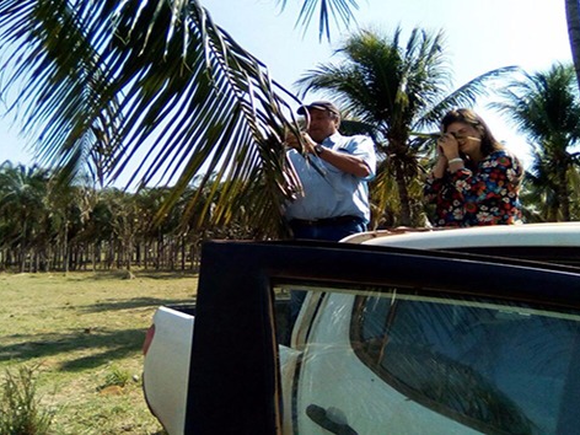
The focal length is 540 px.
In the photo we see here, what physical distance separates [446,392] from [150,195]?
6.43 ft

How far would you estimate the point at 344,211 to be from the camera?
10.5 feet

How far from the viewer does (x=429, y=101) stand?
46.7 ft

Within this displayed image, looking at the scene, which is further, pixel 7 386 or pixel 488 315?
pixel 7 386

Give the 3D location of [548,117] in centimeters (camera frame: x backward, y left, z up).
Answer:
(-1866, -893, 346)

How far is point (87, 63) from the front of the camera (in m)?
2.49

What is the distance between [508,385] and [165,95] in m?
1.76

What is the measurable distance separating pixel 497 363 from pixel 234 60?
5.79 ft

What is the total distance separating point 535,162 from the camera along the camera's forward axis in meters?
24.2

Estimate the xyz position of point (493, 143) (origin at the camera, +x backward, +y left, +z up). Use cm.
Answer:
(-328, -123, 45)

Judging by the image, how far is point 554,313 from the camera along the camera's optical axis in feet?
3.28

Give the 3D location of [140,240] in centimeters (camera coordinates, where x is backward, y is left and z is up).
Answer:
(-4897, 1348, -205)

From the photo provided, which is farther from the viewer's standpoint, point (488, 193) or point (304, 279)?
point (488, 193)

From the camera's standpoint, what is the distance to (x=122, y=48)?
7.80 ft

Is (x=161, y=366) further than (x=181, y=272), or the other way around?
(x=181, y=272)

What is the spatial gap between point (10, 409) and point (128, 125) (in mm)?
2810

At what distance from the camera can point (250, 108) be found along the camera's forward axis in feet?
7.82

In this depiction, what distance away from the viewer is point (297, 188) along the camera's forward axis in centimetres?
267

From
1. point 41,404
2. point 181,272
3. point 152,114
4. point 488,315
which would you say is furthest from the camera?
point 181,272

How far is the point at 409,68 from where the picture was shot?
536 inches

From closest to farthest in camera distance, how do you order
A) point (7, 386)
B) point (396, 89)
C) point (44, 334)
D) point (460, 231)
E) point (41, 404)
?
1. point (460, 231)
2. point (7, 386)
3. point (41, 404)
4. point (44, 334)
5. point (396, 89)

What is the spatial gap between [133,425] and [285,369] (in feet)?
12.8

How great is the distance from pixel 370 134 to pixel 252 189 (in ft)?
39.5
